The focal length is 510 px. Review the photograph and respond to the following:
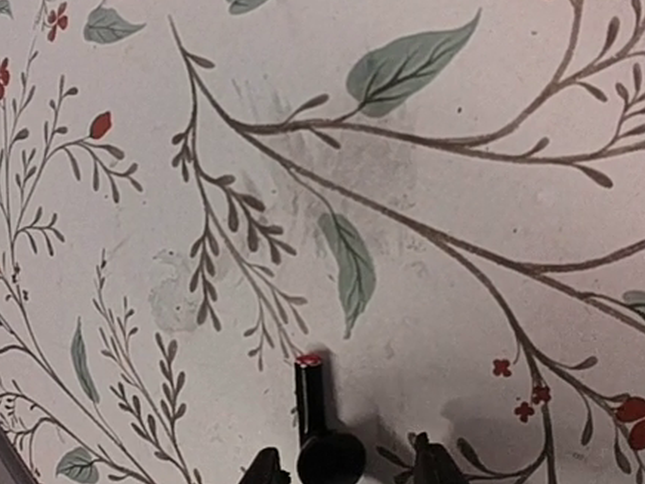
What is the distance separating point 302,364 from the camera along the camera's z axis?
0.111 metres

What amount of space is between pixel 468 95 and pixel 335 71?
3.0 cm

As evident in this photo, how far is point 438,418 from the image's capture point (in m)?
0.100

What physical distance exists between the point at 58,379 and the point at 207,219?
0.095 meters

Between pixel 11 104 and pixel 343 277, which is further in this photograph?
pixel 11 104

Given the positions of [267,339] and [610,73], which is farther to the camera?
[267,339]

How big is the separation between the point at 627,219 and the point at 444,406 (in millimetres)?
52

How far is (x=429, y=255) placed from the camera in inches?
3.91

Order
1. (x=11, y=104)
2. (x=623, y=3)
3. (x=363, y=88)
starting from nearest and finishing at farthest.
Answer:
(x=623, y=3) → (x=363, y=88) → (x=11, y=104)

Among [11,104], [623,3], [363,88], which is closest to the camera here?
[623,3]

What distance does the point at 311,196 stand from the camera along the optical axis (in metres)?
0.111

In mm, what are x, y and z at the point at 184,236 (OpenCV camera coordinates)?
(-36, -1, 128)

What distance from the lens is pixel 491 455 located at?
9.5cm

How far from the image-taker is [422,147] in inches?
3.88

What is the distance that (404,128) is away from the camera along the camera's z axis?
0.100 metres

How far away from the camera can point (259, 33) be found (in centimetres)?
11.5

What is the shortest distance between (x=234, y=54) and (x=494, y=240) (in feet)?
0.251

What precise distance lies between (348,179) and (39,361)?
0.464 feet

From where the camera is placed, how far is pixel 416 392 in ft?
0.335

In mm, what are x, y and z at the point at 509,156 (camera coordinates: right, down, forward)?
(36, -16, 91)

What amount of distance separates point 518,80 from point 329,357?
0.071 metres

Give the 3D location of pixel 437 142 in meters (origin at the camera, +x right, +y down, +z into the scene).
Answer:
(0.023, -0.020, 0.097)
